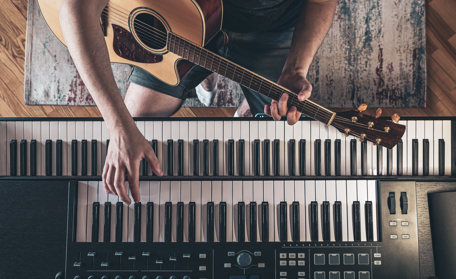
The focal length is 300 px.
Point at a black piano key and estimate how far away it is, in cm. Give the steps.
Location: (95, 220)
Opposite edges: (95, 201), (95, 241)
Size in the image = 241 - 201 = 40 px
Actual size ≈ 9.0 cm
Distance from the camera = focal length * actual size / size in the image = 300 * 9.0 / 40 = 67.5 cm
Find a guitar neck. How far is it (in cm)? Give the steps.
Location: (244, 77)
Opposite edges: (168, 40), (332, 119)
Size in the image = sqrt((332 - 168)^2 + (119 - 40)^2) = 182 px
Actual size ≈ 43.2 cm
Distance from the camera = focal length * actual size / size in the image = 300 * 43.2 / 182 = 71.2 cm
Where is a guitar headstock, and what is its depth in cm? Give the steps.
Location: (370, 126)
Opposite edges: (334, 118), (402, 134)
Size in the image = sqrt((402 - 334)^2 + (134 - 118)^2) = 70 px
Actual size ≈ 15.9 cm
Distance from the camera = focal length * actual size / size in the image = 300 * 15.9 / 70 = 68.1 cm
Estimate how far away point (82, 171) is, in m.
0.708
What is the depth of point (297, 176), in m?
0.705
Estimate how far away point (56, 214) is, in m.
0.682
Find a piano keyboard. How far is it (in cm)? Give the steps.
Location: (230, 211)
Opposite edges: (78, 214), (376, 209)
Size in the image = sqrt((376 - 78)^2 + (214 - 209)^2) = 298 px
Actual size ≈ 67.5 cm
Distance from the camera = focal length * actual size / size in the image = 300 * 67.5 / 298 = 68.0 cm
